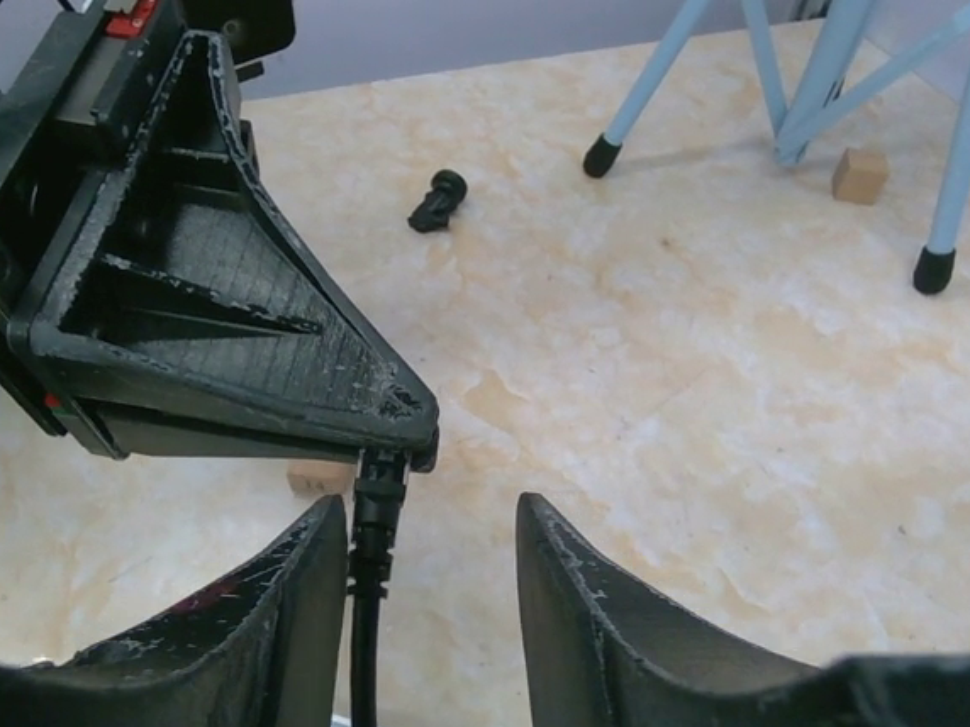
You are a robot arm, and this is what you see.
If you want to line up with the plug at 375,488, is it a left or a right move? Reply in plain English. With the gripper as reference, the plug at 375,488 sits to the left.
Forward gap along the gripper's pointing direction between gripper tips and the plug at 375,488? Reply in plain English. Along the gripper's pointing direction, the plug at 375,488 lies ahead of the fingertips by 8 millimetres.
